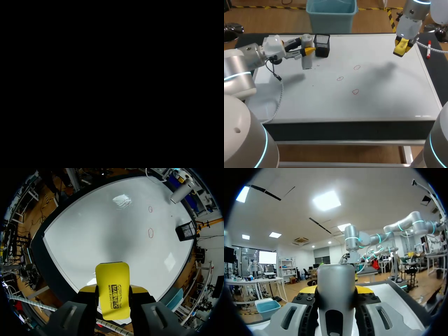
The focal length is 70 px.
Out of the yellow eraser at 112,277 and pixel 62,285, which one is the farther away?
pixel 62,285
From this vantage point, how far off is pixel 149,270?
about 24.6 cm
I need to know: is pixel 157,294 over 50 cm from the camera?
no
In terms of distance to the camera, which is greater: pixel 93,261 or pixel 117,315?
pixel 93,261
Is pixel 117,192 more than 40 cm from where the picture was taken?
no
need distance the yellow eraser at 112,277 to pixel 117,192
about 33.6 cm
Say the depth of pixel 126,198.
about 24.6 cm
